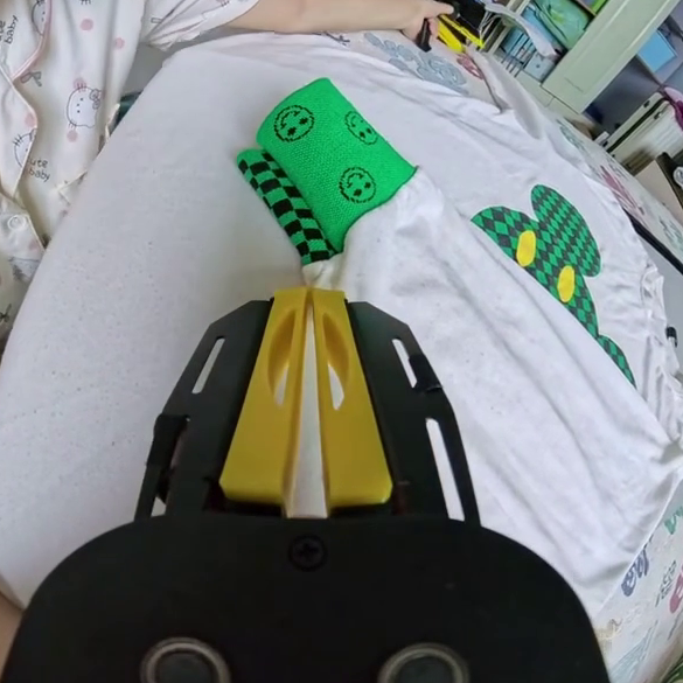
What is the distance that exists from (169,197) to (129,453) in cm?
16.5

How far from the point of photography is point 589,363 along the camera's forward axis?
0.962 ft

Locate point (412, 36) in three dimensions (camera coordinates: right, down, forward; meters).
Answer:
(0.154, -0.572, 0.454)

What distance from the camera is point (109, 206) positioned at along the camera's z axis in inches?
6.91

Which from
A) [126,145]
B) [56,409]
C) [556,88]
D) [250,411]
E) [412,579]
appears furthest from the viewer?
[556,88]

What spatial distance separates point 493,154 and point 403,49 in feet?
0.964

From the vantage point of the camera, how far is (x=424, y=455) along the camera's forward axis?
0.230ft

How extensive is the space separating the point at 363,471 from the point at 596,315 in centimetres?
40.1

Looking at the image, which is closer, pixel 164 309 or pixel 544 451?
pixel 164 309

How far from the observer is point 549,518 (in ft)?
0.733

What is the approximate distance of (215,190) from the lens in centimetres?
20.5

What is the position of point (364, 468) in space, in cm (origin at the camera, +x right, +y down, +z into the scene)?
(0.5, 2.7, 6.8)

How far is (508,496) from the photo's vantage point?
0.706 feet

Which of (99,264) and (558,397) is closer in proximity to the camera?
(99,264)

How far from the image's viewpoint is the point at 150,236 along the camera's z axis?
18.0 centimetres

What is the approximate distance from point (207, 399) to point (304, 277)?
0.138 metres

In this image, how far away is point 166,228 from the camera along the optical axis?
7.30 inches

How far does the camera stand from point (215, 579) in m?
0.043

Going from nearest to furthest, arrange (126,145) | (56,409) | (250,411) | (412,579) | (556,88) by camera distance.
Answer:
(412,579) < (250,411) < (56,409) < (126,145) < (556,88)

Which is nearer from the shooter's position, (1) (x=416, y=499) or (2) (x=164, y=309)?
(1) (x=416, y=499)

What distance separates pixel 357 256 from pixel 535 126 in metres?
0.626

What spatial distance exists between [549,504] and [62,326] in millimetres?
367

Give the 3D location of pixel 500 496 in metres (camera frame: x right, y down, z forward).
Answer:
(0.115, 0.113, 0.212)
